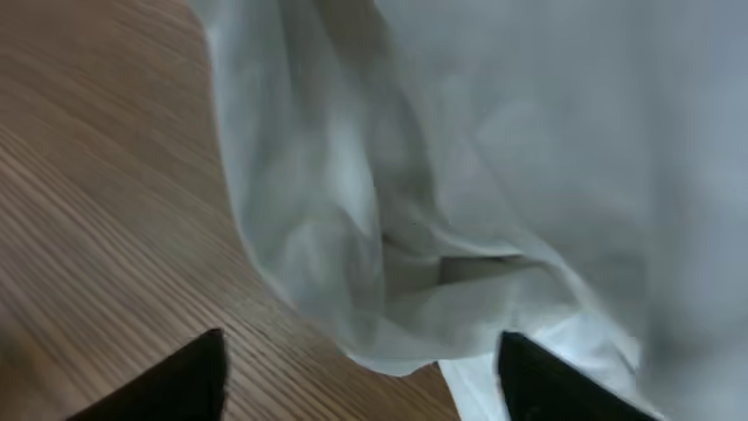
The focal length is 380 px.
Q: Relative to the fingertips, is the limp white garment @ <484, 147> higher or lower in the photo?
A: higher
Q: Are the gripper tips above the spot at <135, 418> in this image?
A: yes
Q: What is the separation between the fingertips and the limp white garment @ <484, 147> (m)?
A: roughly 0.098 m
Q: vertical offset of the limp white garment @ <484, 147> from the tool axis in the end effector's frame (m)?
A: up by 0.029 m
